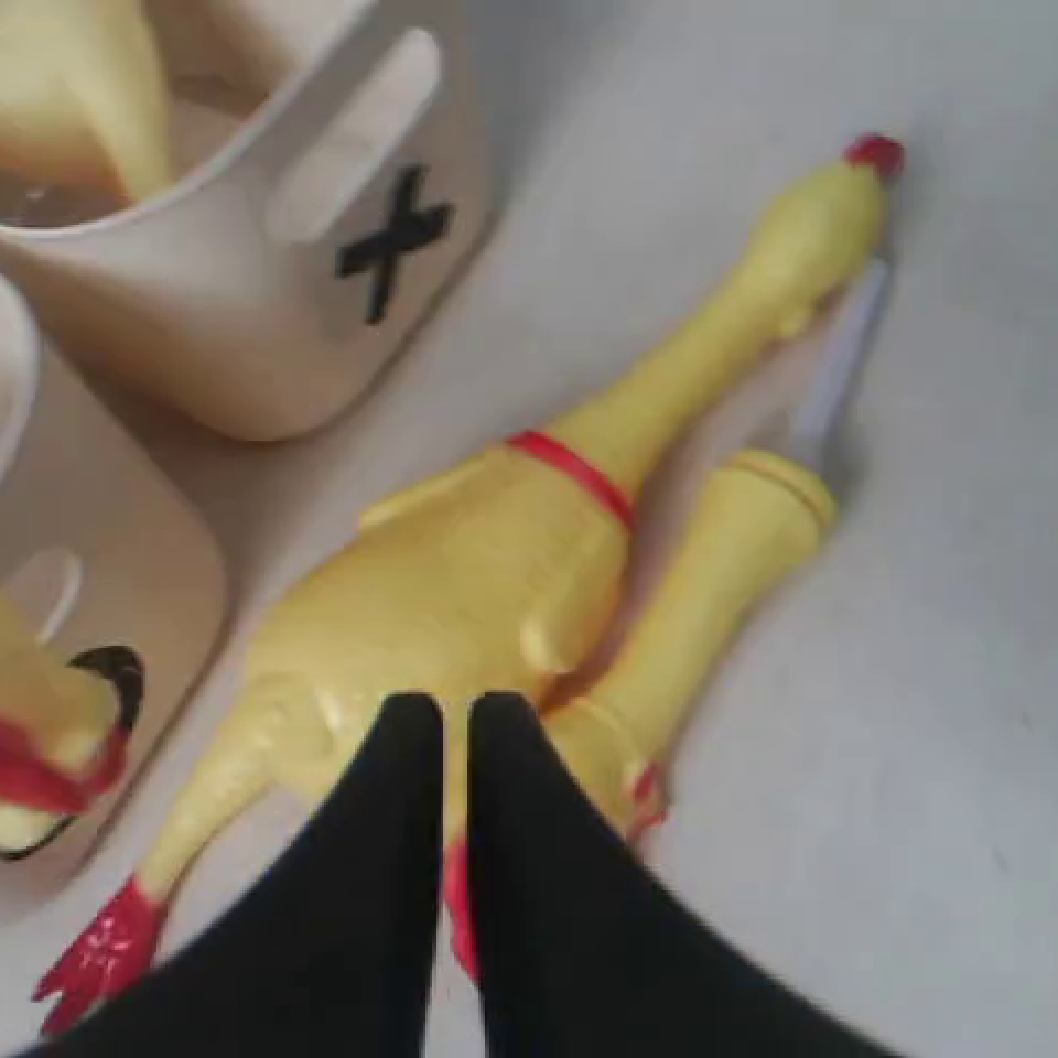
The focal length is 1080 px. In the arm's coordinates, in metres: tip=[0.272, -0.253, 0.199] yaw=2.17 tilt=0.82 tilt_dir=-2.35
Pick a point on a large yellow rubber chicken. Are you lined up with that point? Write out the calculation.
Large yellow rubber chicken: at (477, 585)
Going straight down, the gripper lands at: (599, 905)
Gap right in the picture: about -0.023 m
Gap up in the picture: about 0.076 m
Picture right, in the arm's axes = (cos(yaw), sin(yaw)) = (cos(2.17), sin(2.17)) = (-0.564, 0.826)
Picture up, in the arm's axes = (-sin(yaw), cos(yaw)) = (-0.826, -0.564)
Move = gap right * picture right + gap up * picture up = -0.023 * (-0.564, 0.826) + 0.076 * (-0.826, -0.564) = (-0.050, -0.062) m
Goal = tip + move = (0.272, -0.253) + (-0.050, -0.062) = (0.222, -0.315) m
Distance to move = sqrt((-0.050)^2 + (-0.062)^2) = 0.080 m
Lined up (within 0.02 m)? 0.080 >= 0.02, so no
